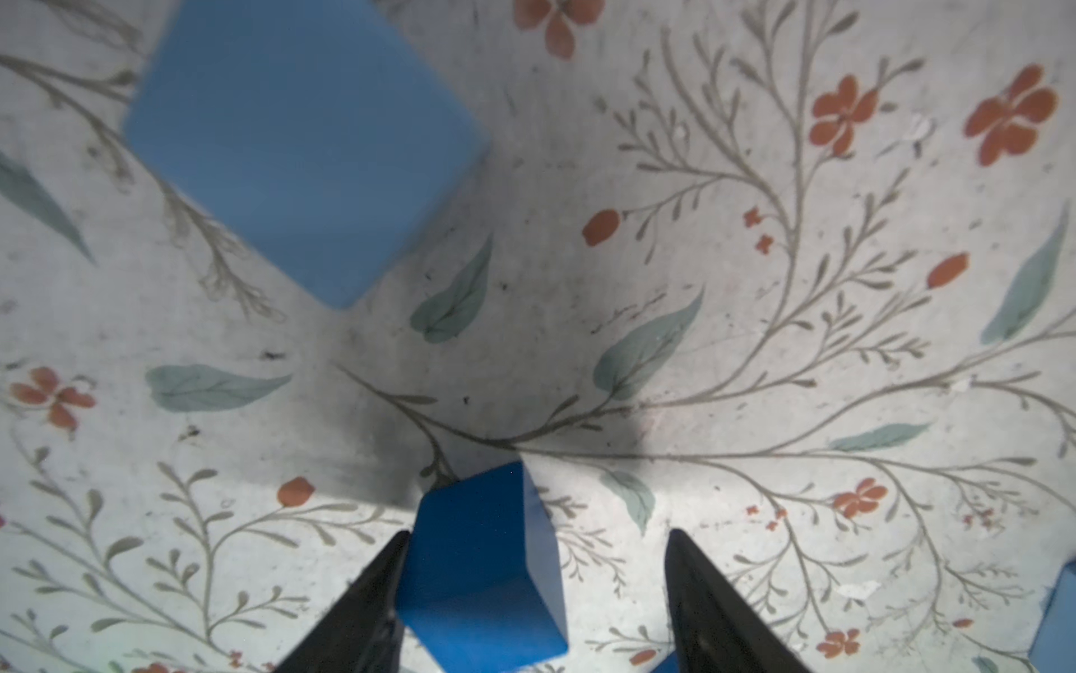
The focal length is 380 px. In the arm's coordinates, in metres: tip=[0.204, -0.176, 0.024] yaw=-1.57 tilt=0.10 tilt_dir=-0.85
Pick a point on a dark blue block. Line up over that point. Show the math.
Dark blue block: at (479, 597)
Where the gripper would land: (535, 555)
Gap right in the image ≈ -0.012 m
Gap up in the image ≈ 0.009 m (measured in the arm's xy plane; from this camera angle, the point appears below the landing spot)
Image right, in the arm's axes = (cos(yaw), sin(yaw)) = (cos(-1.57), sin(-1.57)) = (0.001, -1.000)
Image up, in the arm's axes = (-sin(yaw), cos(yaw)) = (1.000, 0.001)
Move = gap right × image right + gap up × image up = -0.012 × (0.001, -1.000) + 0.009 × (1.000, 0.001) = (0.009, 0.012) m
Target = tip + move = (0.204, -0.176) + (0.009, 0.012) = (0.213, -0.164) m
Distance to move = √(0.009² + 0.012²) = 0.015 m
Lined up before moving (within 0.02 m)? 0.015 < 0.02, so yes
